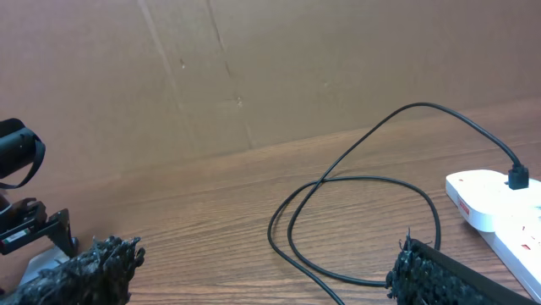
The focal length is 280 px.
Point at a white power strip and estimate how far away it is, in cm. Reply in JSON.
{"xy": [500, 210], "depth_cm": 25.7}
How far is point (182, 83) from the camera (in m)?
0.623
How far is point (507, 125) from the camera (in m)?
0.469
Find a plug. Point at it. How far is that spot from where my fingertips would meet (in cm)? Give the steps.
Where the fingertips would meet: at (267, 252), depth ≈ 9.5 cm
Plug: at (519, 174), depth ≈ 25.5 cm
Forward = object depth - fingertip depth = 25.5 - 9.5 = 16.0 cm
Right of the fingertips ≈ 23.6 cm
Down from the fingertips ≈ -1.3 cm
Straight-line distance = √(forward² + right² + down²) = √(16.0² + 23.6² + (-1.3)²) = 28.5 cm
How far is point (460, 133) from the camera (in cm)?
48.6
